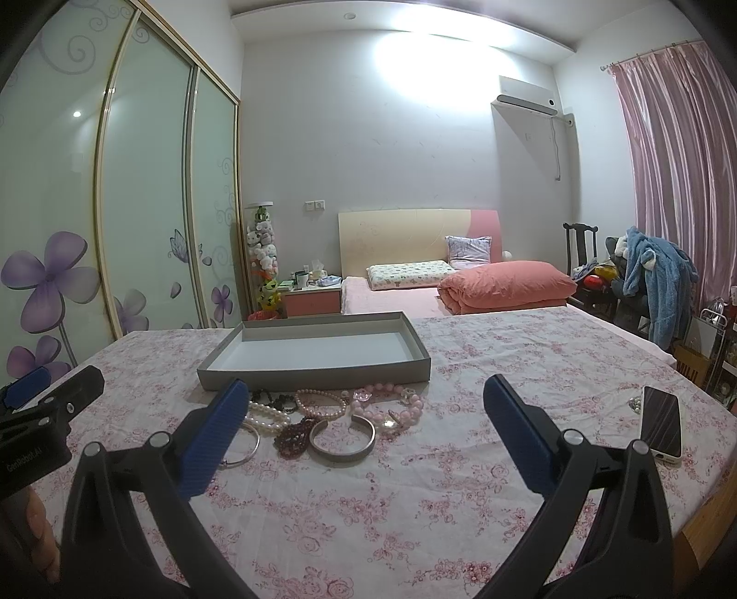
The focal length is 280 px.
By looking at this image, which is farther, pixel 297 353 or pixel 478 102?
pixel 478 102

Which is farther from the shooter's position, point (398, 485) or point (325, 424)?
point (325, 424)

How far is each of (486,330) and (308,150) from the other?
232.7cm

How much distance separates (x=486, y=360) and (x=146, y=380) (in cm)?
56.7

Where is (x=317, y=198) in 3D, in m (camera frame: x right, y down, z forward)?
(-0.433, -0.889, 2.342)

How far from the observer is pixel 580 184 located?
2.314 metres

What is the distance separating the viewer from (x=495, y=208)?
2.451 m

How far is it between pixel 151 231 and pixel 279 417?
138.0cm

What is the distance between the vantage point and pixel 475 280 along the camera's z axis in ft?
4.440

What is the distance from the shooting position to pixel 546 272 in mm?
1315

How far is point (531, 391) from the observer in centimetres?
30.9

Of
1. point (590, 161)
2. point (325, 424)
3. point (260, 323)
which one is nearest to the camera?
point (325, 424)

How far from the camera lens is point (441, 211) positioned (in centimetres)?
237.2

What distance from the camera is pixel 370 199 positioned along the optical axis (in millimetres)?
2375

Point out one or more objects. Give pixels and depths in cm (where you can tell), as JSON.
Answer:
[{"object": "phone", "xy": [661, 426]}, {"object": "bed", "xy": [415, 290], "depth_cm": 197.0}, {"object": "shallow grey box", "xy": [313, 376], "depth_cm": 34.9}, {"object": "pink pearl strand", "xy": [323, 401]}, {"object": "wide silver cuff", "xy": [343, 440], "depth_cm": 26.6}, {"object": "dark red bead bracelet", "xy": [295, 438]}]

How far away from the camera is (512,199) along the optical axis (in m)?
2.439

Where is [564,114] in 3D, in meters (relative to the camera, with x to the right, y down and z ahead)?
(2.358, -2.229, 2.207)

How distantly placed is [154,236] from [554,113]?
3769 millimetres
